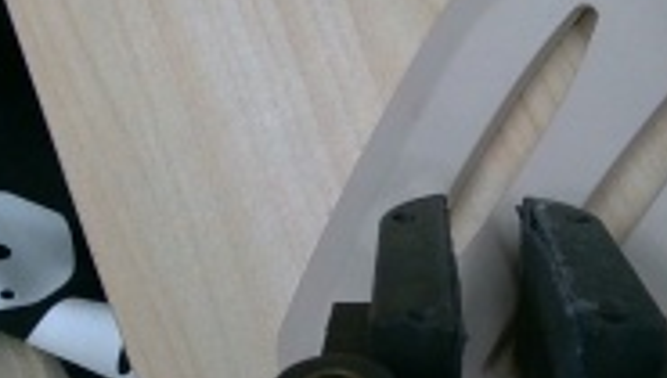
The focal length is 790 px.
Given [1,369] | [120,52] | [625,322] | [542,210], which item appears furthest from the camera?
[1,369]

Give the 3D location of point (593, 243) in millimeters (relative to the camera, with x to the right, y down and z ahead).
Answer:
(28, 6, 82)

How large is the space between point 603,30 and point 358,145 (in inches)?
1.64

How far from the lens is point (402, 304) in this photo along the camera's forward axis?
0.074m

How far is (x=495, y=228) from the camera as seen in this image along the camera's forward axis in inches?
4.36

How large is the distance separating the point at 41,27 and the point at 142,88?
0.087ft

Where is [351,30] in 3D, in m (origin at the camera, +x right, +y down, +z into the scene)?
(0.003, -0.026, 0.129)

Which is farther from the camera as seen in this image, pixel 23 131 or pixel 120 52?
pixel 23 131

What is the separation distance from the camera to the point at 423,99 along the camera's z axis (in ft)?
0.403

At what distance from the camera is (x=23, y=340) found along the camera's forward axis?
18.5 cm

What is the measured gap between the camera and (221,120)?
13.7 cm

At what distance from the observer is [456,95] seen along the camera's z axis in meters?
0.120

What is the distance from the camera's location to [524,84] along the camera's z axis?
0.118 m

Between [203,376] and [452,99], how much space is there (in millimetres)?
61

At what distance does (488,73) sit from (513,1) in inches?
0.46

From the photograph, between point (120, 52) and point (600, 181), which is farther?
point (120, 52)

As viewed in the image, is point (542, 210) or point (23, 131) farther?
point (23, 131)

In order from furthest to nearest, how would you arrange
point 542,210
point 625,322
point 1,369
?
point 1,369 → point 542,210 → point 625,322

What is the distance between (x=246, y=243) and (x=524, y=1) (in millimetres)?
59

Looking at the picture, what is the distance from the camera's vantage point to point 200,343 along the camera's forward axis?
0.434ft

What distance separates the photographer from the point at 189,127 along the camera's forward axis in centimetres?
13.9

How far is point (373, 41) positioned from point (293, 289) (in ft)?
0.138

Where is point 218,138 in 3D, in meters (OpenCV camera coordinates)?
(-0.019, -0.008, 0.136)
